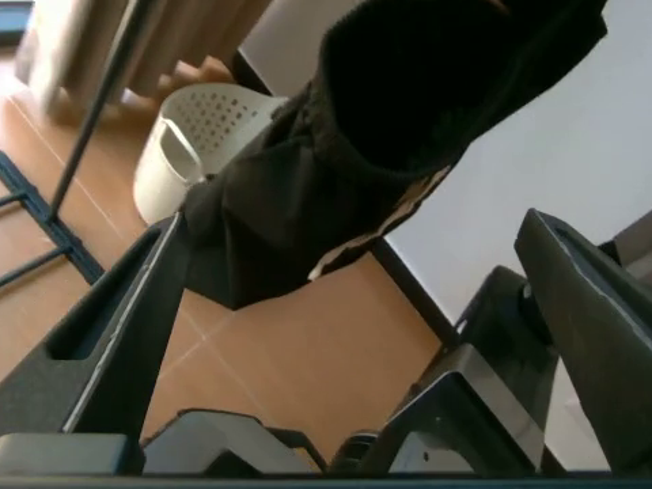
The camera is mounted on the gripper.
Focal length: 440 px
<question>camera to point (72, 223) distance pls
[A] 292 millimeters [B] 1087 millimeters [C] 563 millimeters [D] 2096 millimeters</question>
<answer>[B]</answer>
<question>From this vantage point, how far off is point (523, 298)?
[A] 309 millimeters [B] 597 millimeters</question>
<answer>[B]</answer>
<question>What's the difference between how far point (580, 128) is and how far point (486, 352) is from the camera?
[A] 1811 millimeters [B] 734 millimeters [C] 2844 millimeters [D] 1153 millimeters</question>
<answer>[B]</answer>
